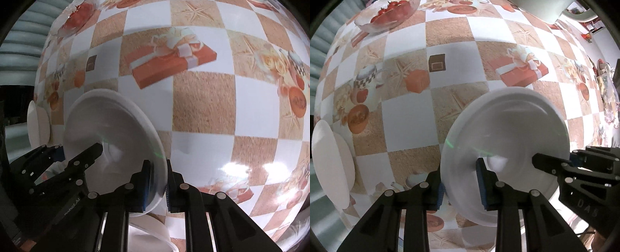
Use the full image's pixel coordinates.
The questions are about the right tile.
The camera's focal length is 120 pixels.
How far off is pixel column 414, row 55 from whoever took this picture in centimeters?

12.1 cm

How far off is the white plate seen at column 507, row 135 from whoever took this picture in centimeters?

12.5 cm

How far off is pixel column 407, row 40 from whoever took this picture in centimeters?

12.0 cm

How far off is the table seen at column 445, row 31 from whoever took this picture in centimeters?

12.3 cm

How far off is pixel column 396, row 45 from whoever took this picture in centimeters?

11.9 cm

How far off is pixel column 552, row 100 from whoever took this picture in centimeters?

13.3 cm

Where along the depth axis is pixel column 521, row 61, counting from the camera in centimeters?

12.9 cm

